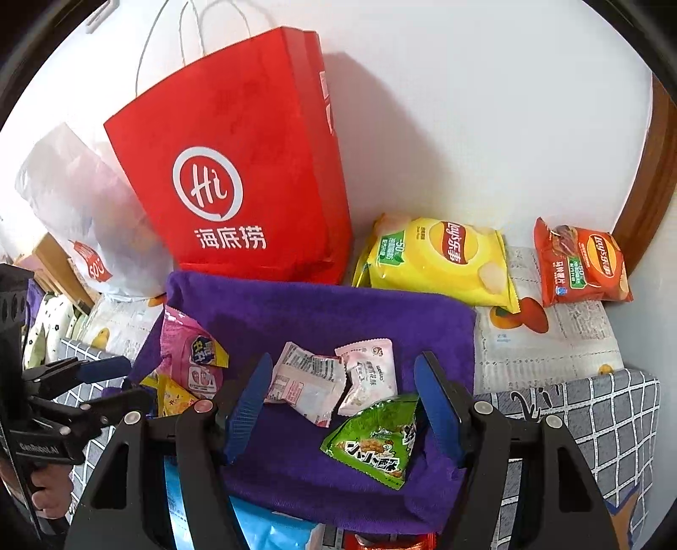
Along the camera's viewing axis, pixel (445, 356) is 210 mm out.
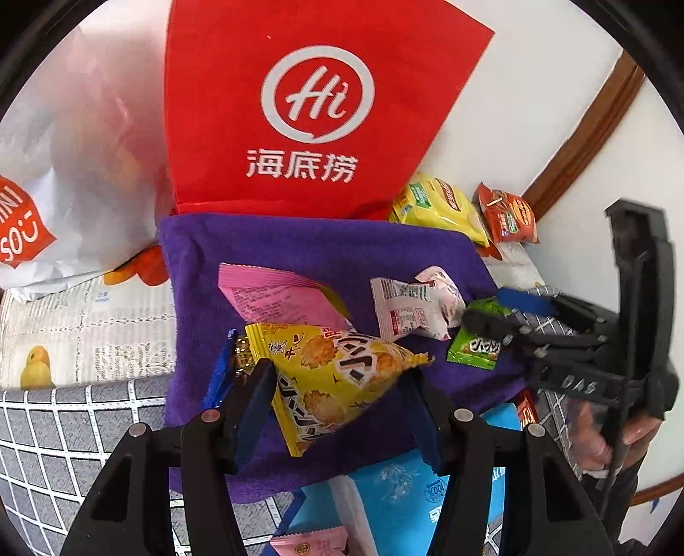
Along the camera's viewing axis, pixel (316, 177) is 216 mm out.
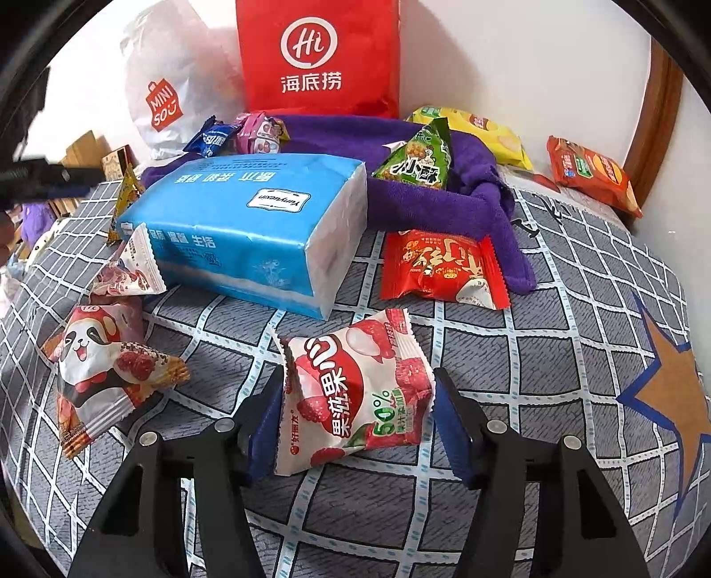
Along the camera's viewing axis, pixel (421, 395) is 101 mm out.
